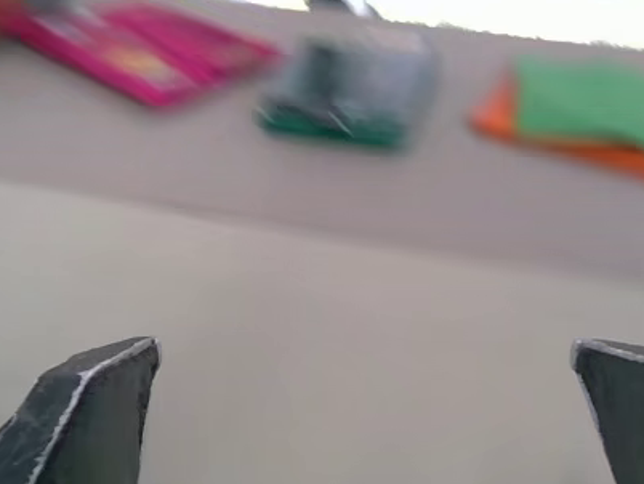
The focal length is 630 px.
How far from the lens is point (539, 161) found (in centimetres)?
37.2

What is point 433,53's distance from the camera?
1.531 ft

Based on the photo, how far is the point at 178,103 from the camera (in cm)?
41.2

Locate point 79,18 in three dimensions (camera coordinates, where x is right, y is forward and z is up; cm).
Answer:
(-18.2, 48.1, 16.7)

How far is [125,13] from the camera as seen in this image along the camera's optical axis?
49.2cm

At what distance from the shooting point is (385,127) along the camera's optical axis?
0.376 metres

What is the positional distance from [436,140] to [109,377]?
330mm

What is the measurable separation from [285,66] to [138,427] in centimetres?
35.0

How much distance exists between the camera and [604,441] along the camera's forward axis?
94mm

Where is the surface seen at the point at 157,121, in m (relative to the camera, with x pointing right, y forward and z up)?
(-0.101, 0.395, 0.074)

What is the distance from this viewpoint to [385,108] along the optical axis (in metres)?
0.381

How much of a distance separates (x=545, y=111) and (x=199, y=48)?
0.241 meters

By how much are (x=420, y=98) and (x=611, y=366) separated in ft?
1.081

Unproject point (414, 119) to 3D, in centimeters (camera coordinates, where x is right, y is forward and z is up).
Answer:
(5.6, 38.8, 7.4)

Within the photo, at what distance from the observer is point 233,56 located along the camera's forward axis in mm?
451

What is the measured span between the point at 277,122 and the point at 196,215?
99 mm

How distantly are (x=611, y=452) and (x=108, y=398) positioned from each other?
73 mm

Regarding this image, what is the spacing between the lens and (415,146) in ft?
1.243
